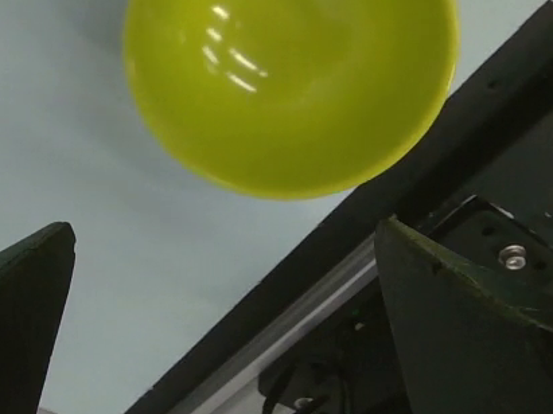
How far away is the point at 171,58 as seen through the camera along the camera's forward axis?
0.645 feet

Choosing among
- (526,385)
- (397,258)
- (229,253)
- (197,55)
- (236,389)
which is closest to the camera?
(526,385)

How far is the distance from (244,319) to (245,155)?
0.157 metres

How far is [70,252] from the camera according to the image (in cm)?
14.5

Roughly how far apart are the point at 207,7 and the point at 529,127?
0.159 m

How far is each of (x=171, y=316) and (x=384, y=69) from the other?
20.6cm

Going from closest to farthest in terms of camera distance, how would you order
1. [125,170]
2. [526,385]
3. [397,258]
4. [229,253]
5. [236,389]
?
[526,385] → [397,258] → [125,170] → [229,253] → [236,389]

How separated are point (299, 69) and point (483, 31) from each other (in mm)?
80

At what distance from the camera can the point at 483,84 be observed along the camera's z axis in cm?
24.2

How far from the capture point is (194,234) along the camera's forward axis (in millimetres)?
292

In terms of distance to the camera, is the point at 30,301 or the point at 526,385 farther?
the point at 30,301

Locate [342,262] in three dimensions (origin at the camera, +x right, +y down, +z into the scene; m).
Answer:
(0.038, 0.032, 0.313)

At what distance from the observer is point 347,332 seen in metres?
0.325

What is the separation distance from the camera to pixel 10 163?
262 millimetres

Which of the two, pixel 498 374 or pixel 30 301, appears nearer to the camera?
pixel 498 374

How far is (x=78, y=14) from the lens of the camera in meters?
0.216

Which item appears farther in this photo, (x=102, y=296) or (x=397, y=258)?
(x=102, y=296)

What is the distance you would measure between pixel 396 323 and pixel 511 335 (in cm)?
5.6

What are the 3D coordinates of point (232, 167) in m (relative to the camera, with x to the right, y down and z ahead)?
(-0.018, -0.016, 0.208)

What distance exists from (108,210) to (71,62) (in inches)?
3.37

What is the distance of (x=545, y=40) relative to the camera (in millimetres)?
230

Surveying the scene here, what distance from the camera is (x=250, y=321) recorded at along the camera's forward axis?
0.343 meters

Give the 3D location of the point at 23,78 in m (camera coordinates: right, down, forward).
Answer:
(-0.119, -0.060, 0.234)
